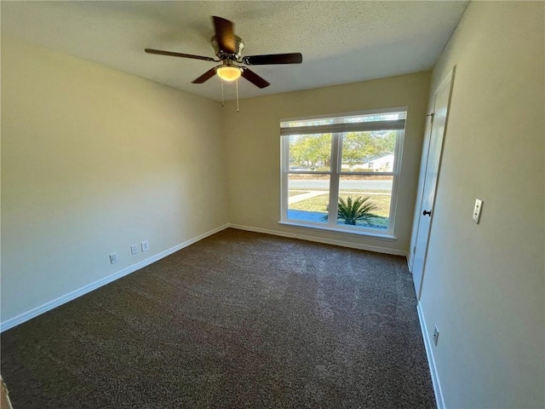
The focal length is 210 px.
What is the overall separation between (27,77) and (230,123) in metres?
2.49

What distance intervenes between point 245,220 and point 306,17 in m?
3.24

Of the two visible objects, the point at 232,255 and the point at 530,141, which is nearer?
the point at 530,141

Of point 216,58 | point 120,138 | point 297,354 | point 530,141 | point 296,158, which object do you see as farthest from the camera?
point 296,158

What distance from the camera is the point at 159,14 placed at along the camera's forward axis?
1486 mm

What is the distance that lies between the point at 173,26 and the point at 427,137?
268 cm

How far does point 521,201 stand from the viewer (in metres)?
0.72

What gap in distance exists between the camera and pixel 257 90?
10.5 feet

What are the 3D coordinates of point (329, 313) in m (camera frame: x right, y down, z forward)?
(0.53, 1.01, 1.96)

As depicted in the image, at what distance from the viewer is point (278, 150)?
3.59 m

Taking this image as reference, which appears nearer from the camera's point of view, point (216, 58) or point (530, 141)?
point (530, 141)

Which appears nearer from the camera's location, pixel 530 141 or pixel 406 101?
pixel 530 141

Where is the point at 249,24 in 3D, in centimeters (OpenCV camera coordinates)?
(-17, -137, 161)

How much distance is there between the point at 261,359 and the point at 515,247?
5.13ft

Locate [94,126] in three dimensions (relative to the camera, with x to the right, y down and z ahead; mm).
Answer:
(-1873, -822, 2238)

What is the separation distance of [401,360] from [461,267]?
0.84 meters

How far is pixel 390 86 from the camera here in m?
2.70

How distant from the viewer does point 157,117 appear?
283 cm

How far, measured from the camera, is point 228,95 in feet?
11.4

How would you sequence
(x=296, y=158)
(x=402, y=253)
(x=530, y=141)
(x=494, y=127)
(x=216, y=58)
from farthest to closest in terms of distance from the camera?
(x=296, y=158), (x=402, y=253), (x=216, y=58), (x=494, y=127), (x=530, y=141)

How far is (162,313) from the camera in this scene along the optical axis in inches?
78.9

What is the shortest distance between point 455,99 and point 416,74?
4.60 ft

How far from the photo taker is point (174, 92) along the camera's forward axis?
300 centimetres
